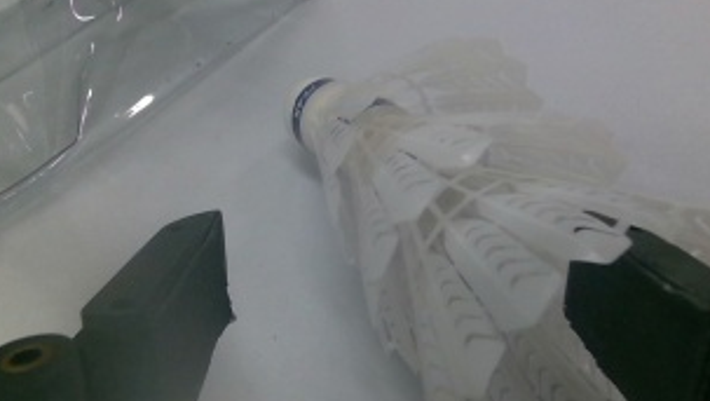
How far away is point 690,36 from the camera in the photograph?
174 millimetres

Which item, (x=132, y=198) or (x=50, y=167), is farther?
(x=50, y=167)

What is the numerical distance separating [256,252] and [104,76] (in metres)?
0.150

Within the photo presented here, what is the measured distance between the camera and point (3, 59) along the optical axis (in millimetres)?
287

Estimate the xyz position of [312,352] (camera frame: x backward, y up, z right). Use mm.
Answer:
(-132, -40, -11)

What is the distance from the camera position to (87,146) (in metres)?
0.215

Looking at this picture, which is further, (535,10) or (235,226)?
(535,10)

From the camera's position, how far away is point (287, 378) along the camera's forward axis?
129 millimetres

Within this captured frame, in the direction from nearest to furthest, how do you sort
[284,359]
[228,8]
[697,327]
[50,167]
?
[697,327]
[284,359]
[50,167]
[228,8]

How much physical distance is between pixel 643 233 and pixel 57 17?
1.108 feet

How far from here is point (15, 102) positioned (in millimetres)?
252

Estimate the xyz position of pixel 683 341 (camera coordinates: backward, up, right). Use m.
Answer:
(-0.064, -0.018, 0.041)

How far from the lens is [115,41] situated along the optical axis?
10.56 inches

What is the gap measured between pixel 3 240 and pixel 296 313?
127 mm

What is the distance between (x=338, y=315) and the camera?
0.138 meters

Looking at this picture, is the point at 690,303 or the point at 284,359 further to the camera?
the point at 284,359

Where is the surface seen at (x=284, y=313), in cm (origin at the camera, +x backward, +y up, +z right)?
(-14.2, -3.2, -2.0)

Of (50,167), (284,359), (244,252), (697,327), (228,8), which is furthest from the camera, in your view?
(228,8)

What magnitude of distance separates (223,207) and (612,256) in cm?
12.9

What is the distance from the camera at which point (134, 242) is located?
0.173 m

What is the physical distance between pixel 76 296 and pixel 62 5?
234mm

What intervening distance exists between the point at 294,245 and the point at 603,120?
4.07 inches

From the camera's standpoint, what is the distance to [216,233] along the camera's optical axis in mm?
94
